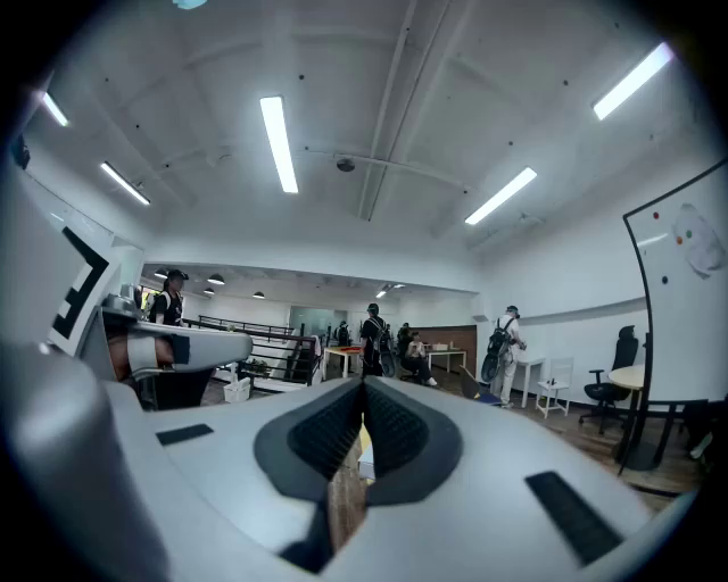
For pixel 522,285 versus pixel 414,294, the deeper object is pixel 414,294.
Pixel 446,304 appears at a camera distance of 5.53 metres.
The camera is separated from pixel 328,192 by 3.03 metres.
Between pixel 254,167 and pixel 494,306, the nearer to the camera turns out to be pixel 254,167.
